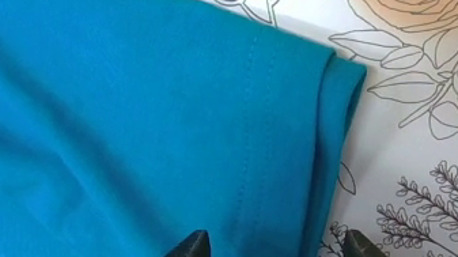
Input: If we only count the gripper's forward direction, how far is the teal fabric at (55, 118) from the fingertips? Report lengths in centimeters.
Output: Approx. 4.8cm.
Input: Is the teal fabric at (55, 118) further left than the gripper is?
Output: Yes.
